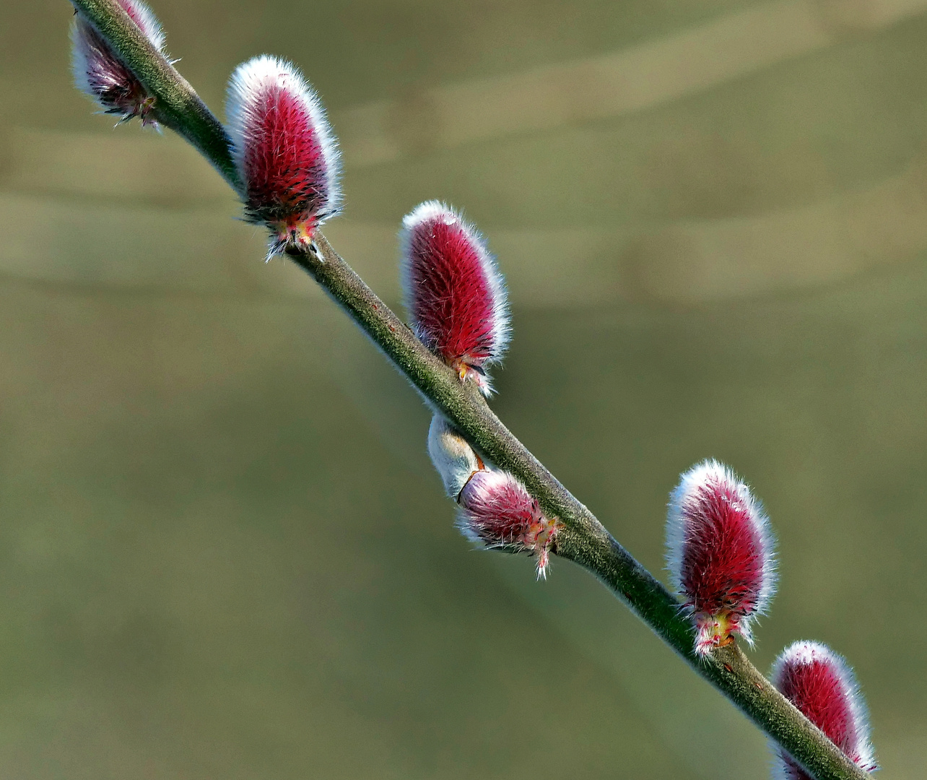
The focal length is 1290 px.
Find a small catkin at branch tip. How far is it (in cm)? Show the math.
Pixel: (283, 152)
Edge pixels: (263, 55), (305, 250)
Apparent size = sqrt((305 - 263)**2 + (250 - 55)**2) = 199 px
Physical size ~ 1.9 cm
Distance = focal length * physical size / apparent size = 1290 * 1.9 / 199 = 12.3 cm
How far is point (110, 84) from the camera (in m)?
0.13
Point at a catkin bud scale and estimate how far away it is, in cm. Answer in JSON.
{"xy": [451, 456], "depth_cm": 13.4}
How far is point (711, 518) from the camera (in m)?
0.13
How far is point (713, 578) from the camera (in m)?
0.13
